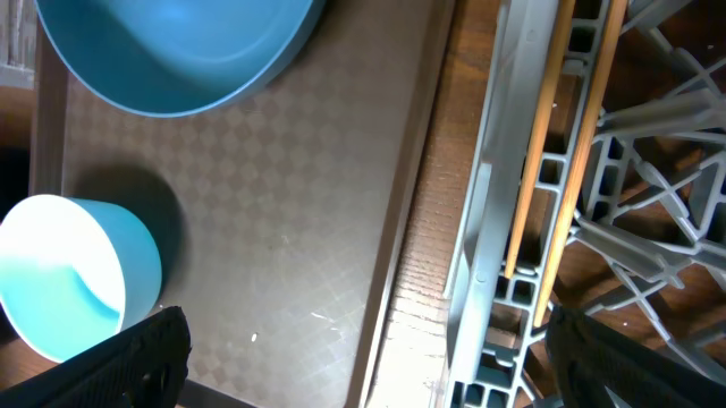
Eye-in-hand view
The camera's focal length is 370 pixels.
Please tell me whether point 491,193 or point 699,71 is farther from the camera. point 699,71
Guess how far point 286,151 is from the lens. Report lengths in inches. 9.7
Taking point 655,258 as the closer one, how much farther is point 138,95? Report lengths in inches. 4.4
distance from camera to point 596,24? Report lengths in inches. 7.0
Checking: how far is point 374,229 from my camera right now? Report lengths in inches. 9.2
